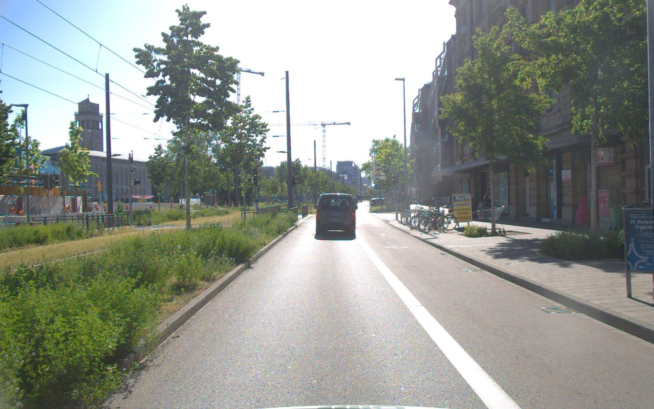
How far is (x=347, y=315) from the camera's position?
7488 mm

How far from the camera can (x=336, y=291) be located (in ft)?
30.9

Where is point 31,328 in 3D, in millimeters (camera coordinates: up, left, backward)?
(-856, 2125, -3884)

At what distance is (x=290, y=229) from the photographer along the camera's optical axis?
85.0 feet

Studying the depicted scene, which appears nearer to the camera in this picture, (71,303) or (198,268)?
(71,303)

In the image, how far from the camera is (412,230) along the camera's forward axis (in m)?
26.3

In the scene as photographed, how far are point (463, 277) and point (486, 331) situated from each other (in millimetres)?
4487

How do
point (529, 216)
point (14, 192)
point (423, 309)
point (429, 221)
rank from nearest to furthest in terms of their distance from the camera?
point (423, 309)
point (429, 221)
point (529, 216)
point (14, 192)

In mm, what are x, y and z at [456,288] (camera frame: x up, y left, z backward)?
(-1504, -2230, -9888)

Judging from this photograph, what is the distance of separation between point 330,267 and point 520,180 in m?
21.7

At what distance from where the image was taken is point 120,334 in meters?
3.83

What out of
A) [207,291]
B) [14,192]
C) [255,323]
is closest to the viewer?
[255,323]

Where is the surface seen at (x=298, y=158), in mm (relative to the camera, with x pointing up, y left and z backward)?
(4123, 3451, -56386)

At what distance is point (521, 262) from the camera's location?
1248 cm

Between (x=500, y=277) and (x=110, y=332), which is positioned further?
(x=500, y=277)

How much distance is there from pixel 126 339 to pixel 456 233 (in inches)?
760

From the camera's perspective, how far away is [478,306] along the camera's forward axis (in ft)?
27.0

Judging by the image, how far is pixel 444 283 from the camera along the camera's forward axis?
412 inches

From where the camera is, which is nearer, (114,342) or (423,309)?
(114,342)

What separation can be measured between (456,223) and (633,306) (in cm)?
1770

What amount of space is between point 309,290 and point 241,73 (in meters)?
6.67

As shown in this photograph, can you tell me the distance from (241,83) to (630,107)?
931cm

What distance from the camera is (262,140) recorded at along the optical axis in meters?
24.0
